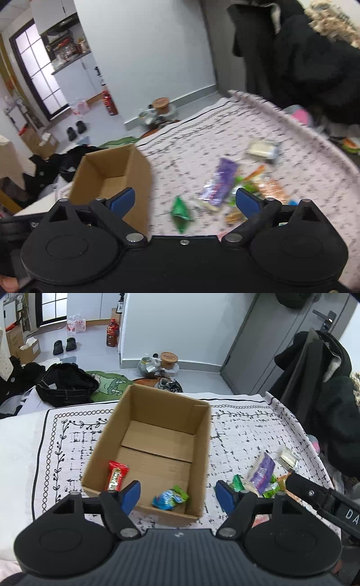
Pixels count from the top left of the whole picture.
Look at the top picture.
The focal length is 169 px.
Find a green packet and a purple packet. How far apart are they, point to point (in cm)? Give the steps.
Green packet: at (181, 214), depth ~ 26.8 cm
Purple packet: at (222, 180), depth ~ 30.6 cm
Difference in the image plane ~ 9.1 cm
Depth difference = 30.6 - 26.8 = 3.8 cm
Total distance = sqrt(difference in the image plane**2 + depth difference**2) = sqrt(9.1**2 + 3.8**2) = 9.9 cm
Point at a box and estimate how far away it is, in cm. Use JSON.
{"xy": [137, 171], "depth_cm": 31.9}
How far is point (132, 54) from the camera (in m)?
1.095
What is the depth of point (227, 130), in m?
0.434
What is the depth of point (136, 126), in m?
1.425
